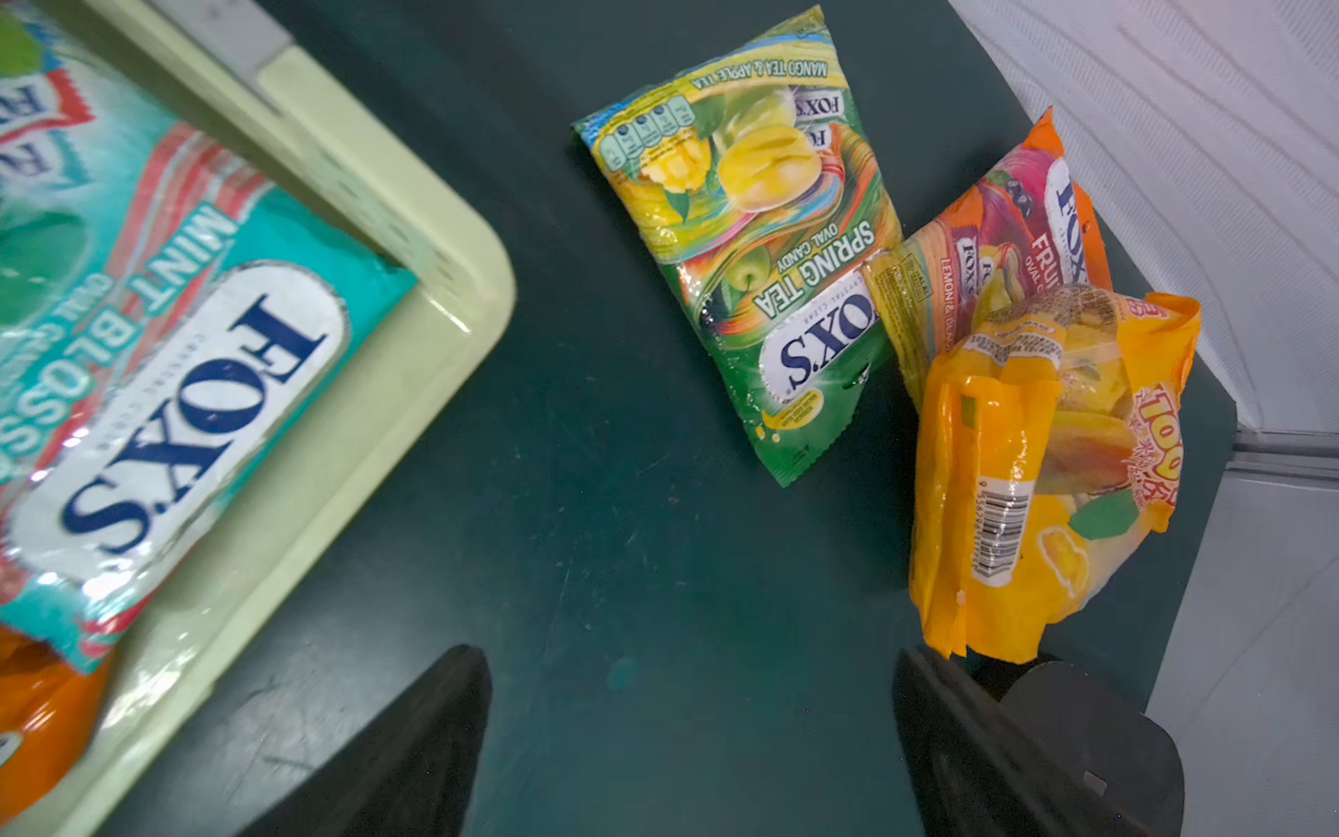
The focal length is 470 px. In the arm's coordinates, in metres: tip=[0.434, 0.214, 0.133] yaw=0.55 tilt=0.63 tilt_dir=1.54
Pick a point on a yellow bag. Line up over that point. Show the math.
Yellow bag: at (1025, 562)
Going straight down, the gripper lands at: (586, 547)
Error right in the picture ≈ 0.189 m
Error up in the picture ≈ -0.008 m
Picture right, in the arm's axes = (cos(yaw), sin(yaw)) = (cos(0.55), sin(0.55)) = (0.853, 0.523)
Picture up, in the arm's axes = (-sin(yaw), cos(yaw)) = (-0.523, 0.853)
Move = error right · picture right + error up · picture up = 0.189 · (0.853, 0.523) + (-0.008) · (-0.523, 0.853) = (0.165, 0.092) m
Goal = tip + move = (0.434, 0.214) + (0.165, 0.092) = (0.599, 0.306) m
Distance to move = √(0.165² + 0.092²) = 0.189 m
Lined up before the move (within 0.02 m)? 0.189 ≥ 0.02, so no
